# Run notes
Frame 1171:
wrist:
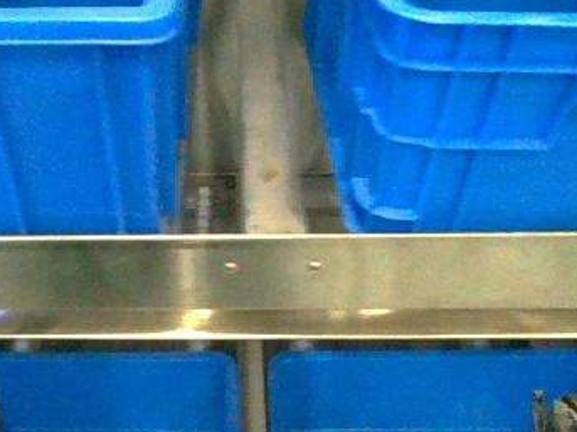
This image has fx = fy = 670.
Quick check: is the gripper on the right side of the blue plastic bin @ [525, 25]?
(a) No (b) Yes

a

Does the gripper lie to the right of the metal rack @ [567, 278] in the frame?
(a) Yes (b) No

b

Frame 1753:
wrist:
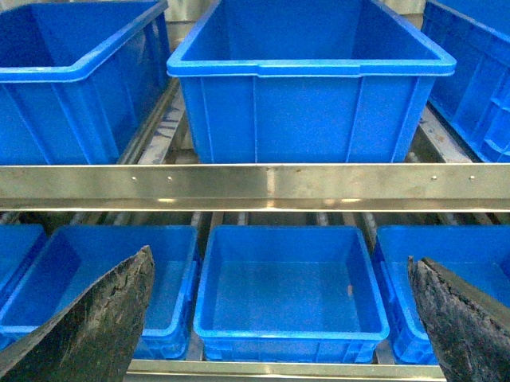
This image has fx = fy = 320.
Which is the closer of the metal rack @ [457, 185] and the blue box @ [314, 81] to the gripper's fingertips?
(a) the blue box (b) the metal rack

a

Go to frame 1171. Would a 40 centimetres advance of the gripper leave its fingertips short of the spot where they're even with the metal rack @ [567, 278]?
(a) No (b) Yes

a

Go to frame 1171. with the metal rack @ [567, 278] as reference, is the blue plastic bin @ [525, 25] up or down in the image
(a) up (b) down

a

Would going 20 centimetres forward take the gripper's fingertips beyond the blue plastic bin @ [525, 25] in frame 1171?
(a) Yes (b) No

b

